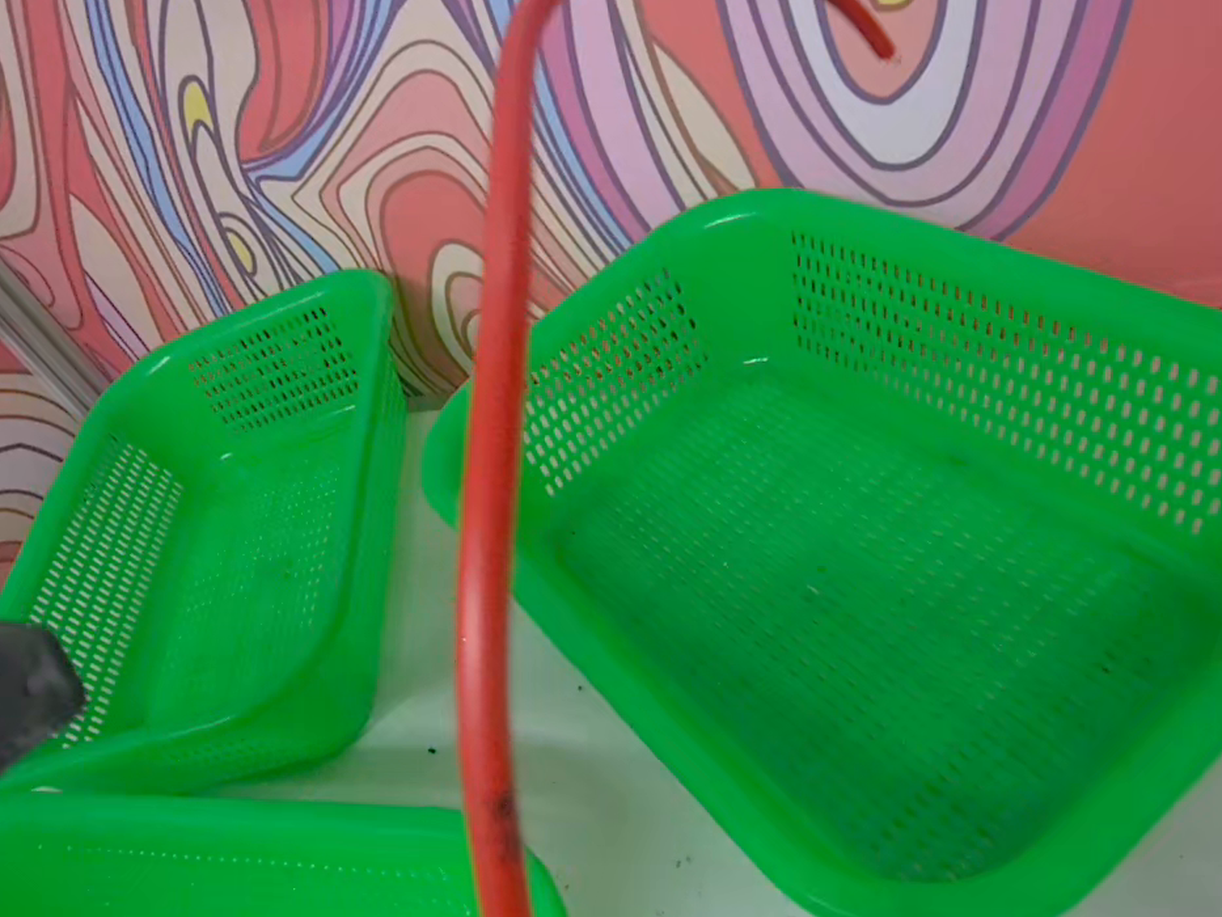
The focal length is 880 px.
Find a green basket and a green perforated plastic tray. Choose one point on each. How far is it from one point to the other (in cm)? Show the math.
Green basket: pixel (958, 519), depth ≈ 43.9 cm
Green perforated plastic tray: pixel (207, 546), depth ≈ 67.9 cm
Gap across the image ≈ 46.4 cm
Depth gap = 67.9 - 43.9 = 24.0 cm
Straight-line distance = √(gap across the image² + depth gap²) = √(46.4² + 24.0²) = 52.2 cm
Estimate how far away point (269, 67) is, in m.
0.567
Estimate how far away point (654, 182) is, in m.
0.537
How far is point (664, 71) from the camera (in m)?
0.488
